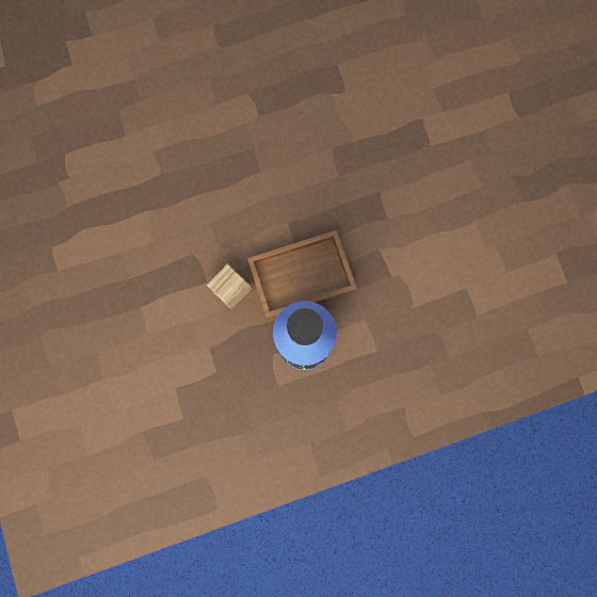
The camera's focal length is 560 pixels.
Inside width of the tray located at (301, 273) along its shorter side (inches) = 2.3
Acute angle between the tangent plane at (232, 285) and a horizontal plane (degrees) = 0
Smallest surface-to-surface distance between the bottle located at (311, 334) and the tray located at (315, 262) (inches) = 0.3
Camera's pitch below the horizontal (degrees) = 80
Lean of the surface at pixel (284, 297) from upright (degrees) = 90
